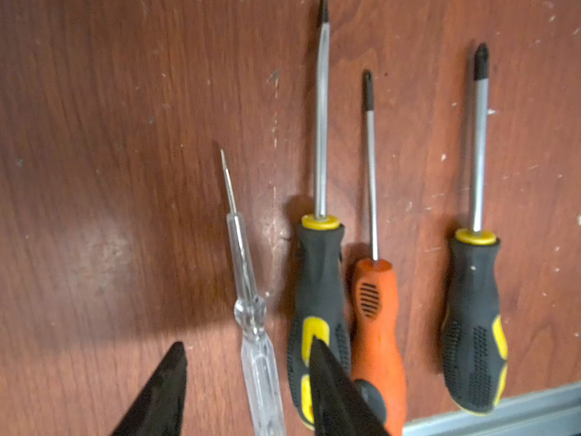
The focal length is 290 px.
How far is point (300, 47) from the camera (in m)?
0.11
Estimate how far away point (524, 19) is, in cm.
12.0
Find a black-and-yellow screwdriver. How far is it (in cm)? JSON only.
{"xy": [473, 339], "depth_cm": 13.0}
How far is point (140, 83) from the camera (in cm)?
9.9
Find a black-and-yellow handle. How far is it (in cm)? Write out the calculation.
Pixel: (320, 321)
Edge pixels: (292, 321), (345, 321)
Size in the image = 345 - 292 = 53 px
Real size ≈ 2.1 cm
Depth = focal length · real size / size in the image = 290 · 2.1 / 53 = 11.5 cm
